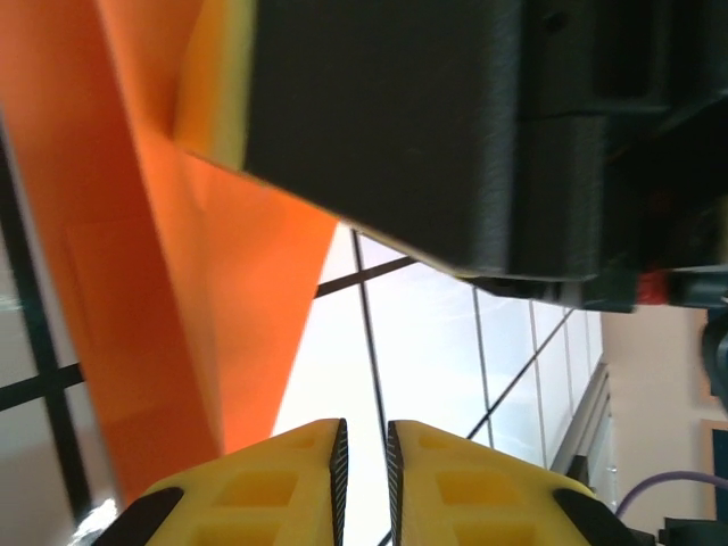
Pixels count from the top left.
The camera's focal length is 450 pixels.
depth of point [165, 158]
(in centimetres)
9.6 cm

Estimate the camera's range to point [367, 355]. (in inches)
6.5 in

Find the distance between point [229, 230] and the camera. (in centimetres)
11.5 cm

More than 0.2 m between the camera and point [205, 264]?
no

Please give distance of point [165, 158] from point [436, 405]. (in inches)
6.2 in

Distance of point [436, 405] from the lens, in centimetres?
20.5 cm

